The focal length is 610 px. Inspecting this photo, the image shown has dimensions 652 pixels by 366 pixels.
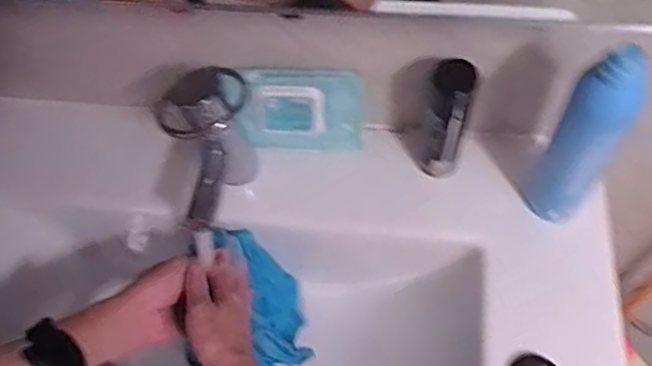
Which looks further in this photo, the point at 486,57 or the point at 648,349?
the point at 648,349

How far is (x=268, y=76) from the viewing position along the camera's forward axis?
0.644 m

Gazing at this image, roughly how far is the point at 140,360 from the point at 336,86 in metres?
0.423

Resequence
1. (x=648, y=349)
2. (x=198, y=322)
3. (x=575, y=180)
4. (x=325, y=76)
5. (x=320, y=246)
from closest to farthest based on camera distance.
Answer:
1. (x=198, y=322)
2. (x=575, y=180)
3. (x=325, y=76)
4. (x=320, y=246)
5. (x=648, y=349)

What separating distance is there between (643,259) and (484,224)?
37.5cm

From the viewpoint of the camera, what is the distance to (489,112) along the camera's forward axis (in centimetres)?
66.5

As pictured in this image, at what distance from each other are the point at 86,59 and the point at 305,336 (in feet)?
1.391

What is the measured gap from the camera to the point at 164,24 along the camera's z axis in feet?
2.263

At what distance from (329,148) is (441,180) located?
0.433 ft

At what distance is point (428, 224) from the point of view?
2.193 feet

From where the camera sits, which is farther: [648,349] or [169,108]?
[648,349]

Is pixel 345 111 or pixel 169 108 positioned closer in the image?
pixel 169 108

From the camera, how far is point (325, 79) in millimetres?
638

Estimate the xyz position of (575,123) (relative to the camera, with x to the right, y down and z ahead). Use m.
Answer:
(0.216, -0.052, 0.528)

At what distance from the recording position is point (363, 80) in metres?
0.649

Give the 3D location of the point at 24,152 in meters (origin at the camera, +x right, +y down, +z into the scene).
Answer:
(-0.357, -0.036, 0.723)

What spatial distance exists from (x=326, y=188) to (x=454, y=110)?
188 millimetres

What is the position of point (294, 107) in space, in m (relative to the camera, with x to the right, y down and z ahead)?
(-0.034, -0.082, 0.662)

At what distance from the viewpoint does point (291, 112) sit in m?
0.666

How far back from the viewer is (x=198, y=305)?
52.8cm

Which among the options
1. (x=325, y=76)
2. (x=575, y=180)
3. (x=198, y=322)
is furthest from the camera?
(x=325, y=76)

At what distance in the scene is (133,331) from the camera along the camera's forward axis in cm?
53.8

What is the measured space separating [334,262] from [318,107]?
0.626 feet
